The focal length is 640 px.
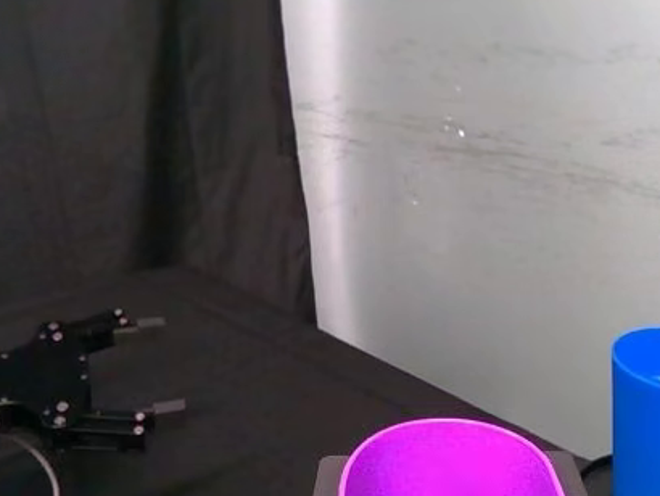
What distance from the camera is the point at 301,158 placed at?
3.775 ft

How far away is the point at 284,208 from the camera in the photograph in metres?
1.03

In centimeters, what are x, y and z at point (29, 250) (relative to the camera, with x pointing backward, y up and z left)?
(-85.2, -0.4, 38.1)

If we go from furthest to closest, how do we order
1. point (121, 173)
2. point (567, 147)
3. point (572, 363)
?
point (121, 173)
point (572, 363)
point (567, 147)

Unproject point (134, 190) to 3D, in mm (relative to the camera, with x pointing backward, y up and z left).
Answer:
(-889, 76, 261)

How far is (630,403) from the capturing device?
10.20 inches

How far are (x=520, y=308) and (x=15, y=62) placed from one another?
0.70 m

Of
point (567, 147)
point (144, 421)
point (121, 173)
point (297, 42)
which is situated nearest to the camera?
point (144, 421)

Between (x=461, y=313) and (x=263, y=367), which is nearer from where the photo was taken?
(x=263, y=367)

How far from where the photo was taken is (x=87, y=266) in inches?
34.96

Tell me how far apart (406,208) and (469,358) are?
0.25m

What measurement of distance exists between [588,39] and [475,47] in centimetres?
15.9

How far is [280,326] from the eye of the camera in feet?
2.39

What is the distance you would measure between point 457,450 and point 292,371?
478 mm

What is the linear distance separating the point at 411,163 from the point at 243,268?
0.31m

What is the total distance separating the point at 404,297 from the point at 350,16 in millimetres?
445

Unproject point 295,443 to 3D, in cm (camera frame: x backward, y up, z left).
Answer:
(-51.3, -15.8, 2.7)

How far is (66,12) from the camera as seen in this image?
799mm

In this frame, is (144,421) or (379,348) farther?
(379,348)

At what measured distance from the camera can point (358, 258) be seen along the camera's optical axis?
110.2 centimetres

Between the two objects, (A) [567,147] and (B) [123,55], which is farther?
(B) [123,55]

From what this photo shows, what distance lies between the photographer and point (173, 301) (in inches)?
31.76

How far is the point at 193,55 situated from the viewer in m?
0.92
